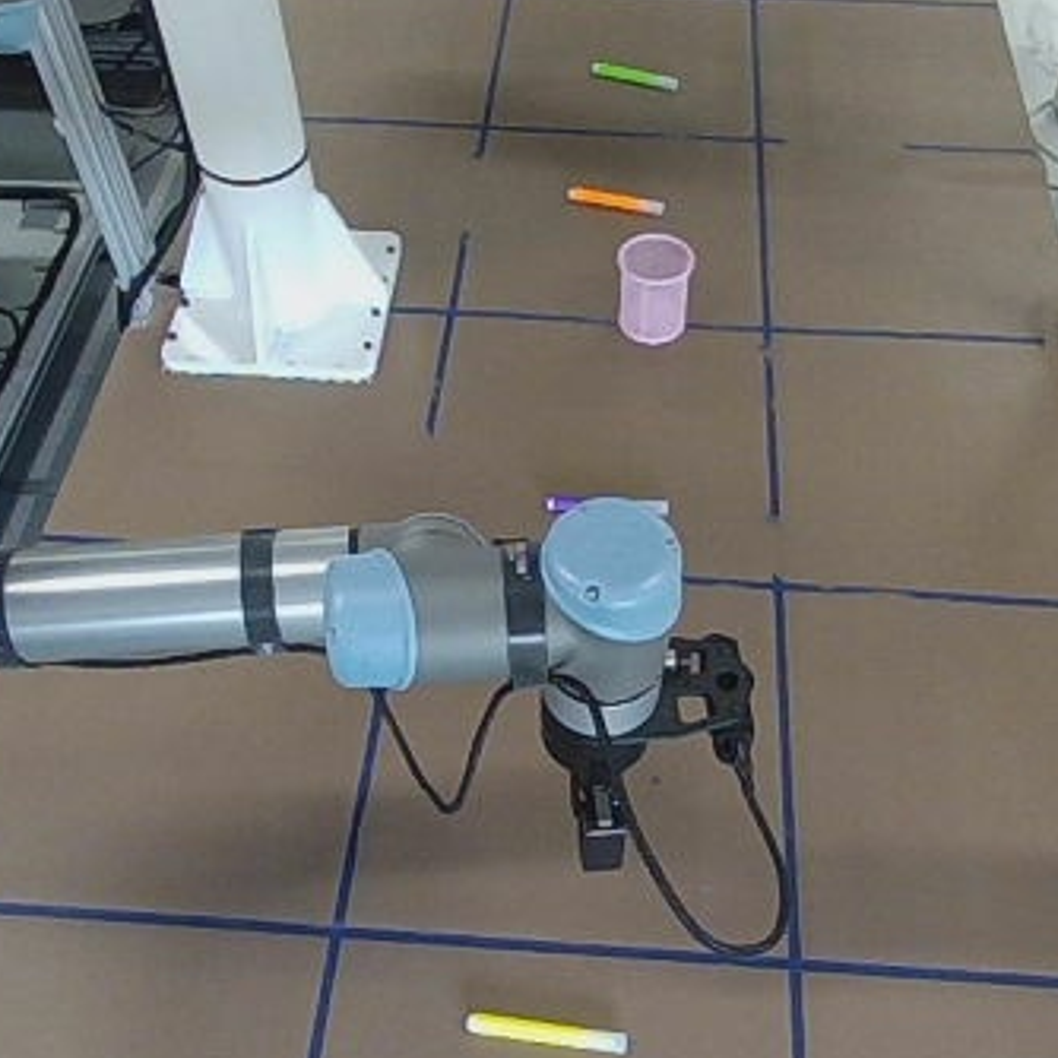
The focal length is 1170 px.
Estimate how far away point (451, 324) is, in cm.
147.5
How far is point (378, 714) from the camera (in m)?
1.158
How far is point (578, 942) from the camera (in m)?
1.018
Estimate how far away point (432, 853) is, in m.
1.066
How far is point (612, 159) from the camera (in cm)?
168.0
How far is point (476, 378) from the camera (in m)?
1.419
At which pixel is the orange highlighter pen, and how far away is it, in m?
(581, 194), 1.614 m
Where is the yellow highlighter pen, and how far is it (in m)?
(498, 1027), 0.971 m
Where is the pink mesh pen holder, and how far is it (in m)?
(654, 289), 1.383 m
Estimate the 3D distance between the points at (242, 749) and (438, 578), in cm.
57.8
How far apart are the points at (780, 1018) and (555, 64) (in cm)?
145.6
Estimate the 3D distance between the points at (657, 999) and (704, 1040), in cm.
5.1
